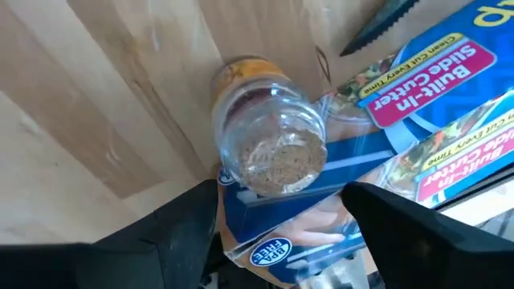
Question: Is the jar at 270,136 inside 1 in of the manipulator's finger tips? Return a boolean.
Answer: false

